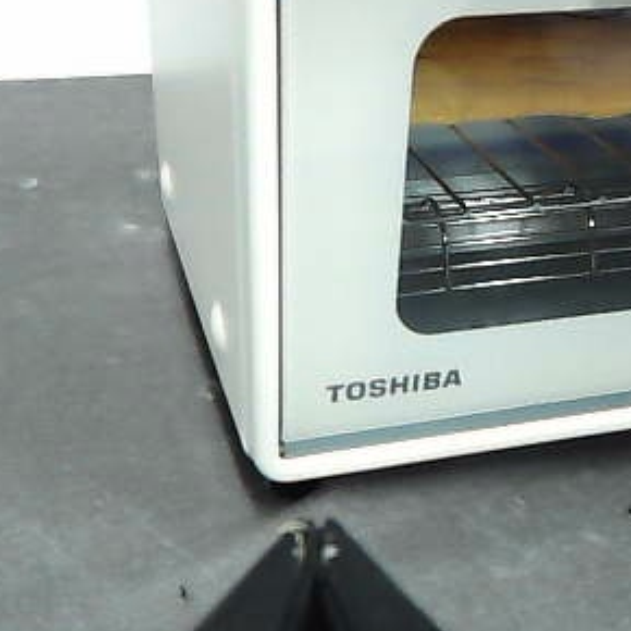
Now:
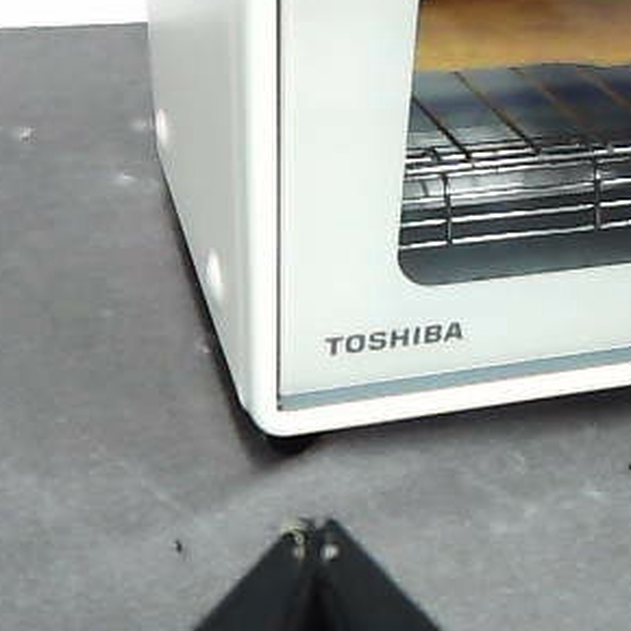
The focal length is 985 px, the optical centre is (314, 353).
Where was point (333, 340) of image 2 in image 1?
[334, 387]
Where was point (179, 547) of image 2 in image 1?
[183, 593]
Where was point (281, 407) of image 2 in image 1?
[283, 454]
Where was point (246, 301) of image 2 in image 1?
[249, 349]
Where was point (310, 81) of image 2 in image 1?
[310, 139]
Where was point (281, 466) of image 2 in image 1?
[283, 512]
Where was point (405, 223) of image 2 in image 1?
[404, 271]
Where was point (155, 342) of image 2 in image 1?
[160, 389]
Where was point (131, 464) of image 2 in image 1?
[136, 510]
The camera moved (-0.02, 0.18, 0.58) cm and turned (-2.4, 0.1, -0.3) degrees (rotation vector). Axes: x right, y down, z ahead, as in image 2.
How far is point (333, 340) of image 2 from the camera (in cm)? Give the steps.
Same point in image 1: (334, 387)
Lens distortion: small
Without the rotation = (334, 387) rotated by (2.4, -0.1, 0.3) degrees = (332, 346)
Shift in y = 346 - 340 = 6 px, too small to triangulate
Depth ≈ 27.3 cm
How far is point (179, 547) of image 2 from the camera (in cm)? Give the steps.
Same point in image 1: (183, 593)
Lens distortion: small
Without the rotation = (183, 593) rotated by (2.4, -0.1, 0.3) degrees = (181, 549)
Shift in x = 181 - 179 = 2 px, too small to triangulate
Depth ≈ 28.2 cm
